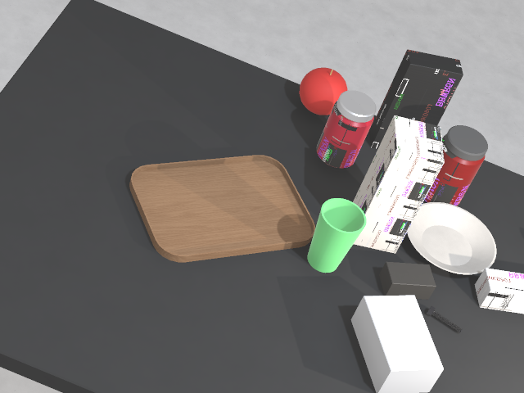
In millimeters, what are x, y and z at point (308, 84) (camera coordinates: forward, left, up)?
(1879, -73, 177)

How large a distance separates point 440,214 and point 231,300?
1.306 feet

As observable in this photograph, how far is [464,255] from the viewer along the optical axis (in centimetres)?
177.7

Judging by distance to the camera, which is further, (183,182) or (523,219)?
(523,219)

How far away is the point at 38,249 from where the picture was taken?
1.566 metres

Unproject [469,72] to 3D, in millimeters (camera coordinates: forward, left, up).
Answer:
(3482, -609, 364)

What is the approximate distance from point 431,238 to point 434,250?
2.5 centimetres

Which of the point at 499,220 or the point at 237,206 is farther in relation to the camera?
the point at 499,220

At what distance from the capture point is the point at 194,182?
172.8 centimetres

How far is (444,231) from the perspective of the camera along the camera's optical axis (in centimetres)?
180.2

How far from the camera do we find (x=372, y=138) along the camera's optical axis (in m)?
1.899

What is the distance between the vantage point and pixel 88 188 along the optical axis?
166.6 cm

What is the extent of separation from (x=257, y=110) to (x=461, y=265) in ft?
1.328

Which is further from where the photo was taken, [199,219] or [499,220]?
[499,220]

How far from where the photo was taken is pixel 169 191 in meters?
1.702

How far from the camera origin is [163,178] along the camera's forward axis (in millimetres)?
1717

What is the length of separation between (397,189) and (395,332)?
20.9 centimetres

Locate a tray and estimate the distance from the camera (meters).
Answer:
(220, 207), 1.708 meters
